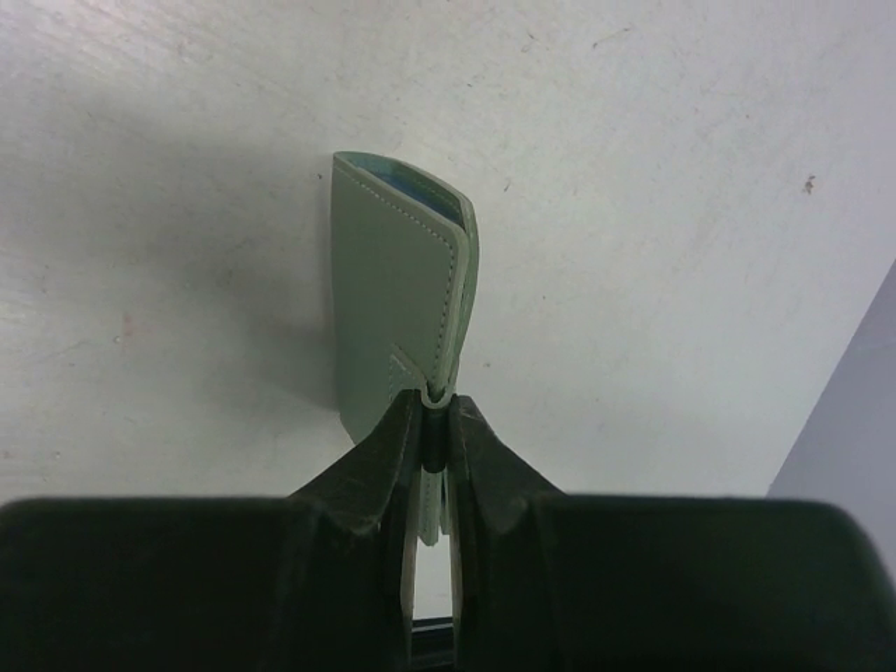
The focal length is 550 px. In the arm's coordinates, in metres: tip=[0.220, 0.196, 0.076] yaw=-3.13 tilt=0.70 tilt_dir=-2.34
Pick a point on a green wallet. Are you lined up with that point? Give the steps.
Green wallet: pixel (406, 244)
Going straight down, the gripper lands at: (377, 355)
Offset right in the picture ≈ -0.003 m
Offset up in the picture ≈ 0.042 m
Picture right, in the arm's axes = (cos(yaw), sin(yaw)) = (cos(-3.13), sin(-3.13)) = (-1.000, -0.012)
Picture up, in the arm's axes = (-sin(yaw), cos(yaw)) = (0.012, -1.000)
Move = offset right × picture right + offset up × picture up = -0.003 × (-1.000, -0.012) + 0.042 × (0.012, -1.000) = (0.004, -0.042) m
Goal = tip + move = (0.220, 0.196) + (0.004, -0.042) = (0.224, 0.154) m
Distance to move = √(0.004² + (-0.042)²) = 0.042 m
Lined up (within 0.02 m)? 0.042 ≥ 0.02, so no
